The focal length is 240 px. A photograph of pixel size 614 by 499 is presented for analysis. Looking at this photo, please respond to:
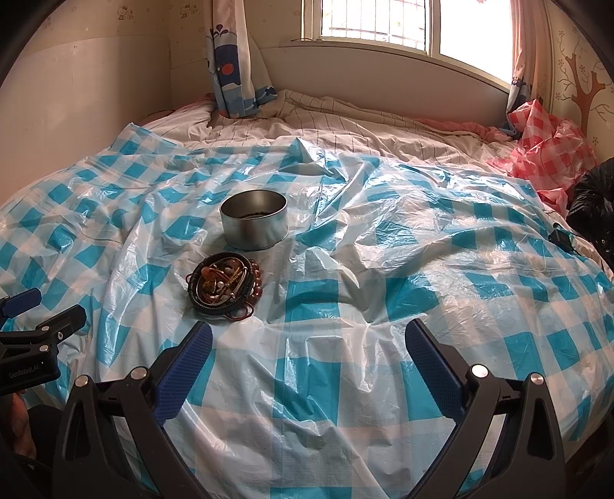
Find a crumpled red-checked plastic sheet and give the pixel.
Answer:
[553, 154]

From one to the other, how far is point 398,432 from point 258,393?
0.109 m

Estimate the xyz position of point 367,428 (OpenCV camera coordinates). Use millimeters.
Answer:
(43, 124, 136)

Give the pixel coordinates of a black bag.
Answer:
[595,204]

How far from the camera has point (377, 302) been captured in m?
0.244

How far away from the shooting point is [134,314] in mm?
204

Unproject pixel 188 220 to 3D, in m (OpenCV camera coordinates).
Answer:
(-0.192, -0.060, 0.344)

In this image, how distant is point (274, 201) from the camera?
1.176 ft

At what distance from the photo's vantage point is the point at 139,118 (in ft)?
2.535

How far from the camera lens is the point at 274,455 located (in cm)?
11.7

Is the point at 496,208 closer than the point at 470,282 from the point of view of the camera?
No

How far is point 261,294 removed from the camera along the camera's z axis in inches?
10.24

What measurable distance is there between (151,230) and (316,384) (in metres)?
0.340

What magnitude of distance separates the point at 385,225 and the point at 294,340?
0.212 metres

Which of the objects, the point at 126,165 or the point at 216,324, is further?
the point at 126,165

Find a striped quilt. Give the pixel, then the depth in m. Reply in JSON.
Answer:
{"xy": [345, 123], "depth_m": 0.789}

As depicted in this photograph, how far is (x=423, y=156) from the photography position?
2.235 ft

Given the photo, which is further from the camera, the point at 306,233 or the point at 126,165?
the point at 126,165

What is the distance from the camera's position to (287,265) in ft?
0.905

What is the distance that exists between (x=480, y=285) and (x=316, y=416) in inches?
9.02
